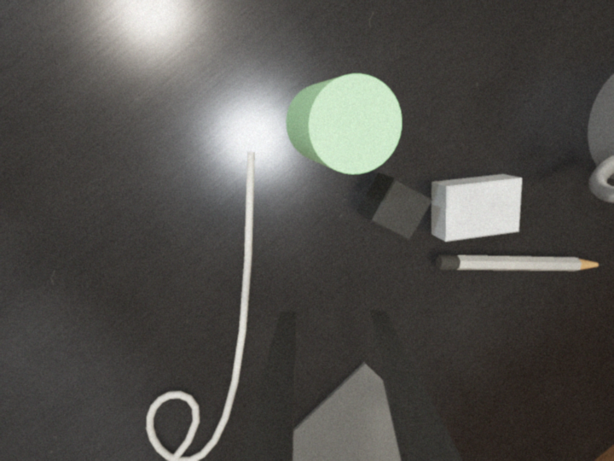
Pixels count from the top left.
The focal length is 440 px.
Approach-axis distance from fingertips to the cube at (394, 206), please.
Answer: 11 centimetres.
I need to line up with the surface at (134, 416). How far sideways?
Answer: 13 centimetres to the left.
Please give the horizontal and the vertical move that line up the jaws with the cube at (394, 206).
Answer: 4 centimetres to the right; 0 centimetres up.
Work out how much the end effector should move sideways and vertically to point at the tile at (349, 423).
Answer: 2 centimetres to the right; 17 centimetres down.
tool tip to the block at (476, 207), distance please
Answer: 16 centimetres.
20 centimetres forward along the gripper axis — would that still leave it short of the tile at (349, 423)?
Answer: Nope.
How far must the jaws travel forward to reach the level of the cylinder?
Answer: 7 centimetres.
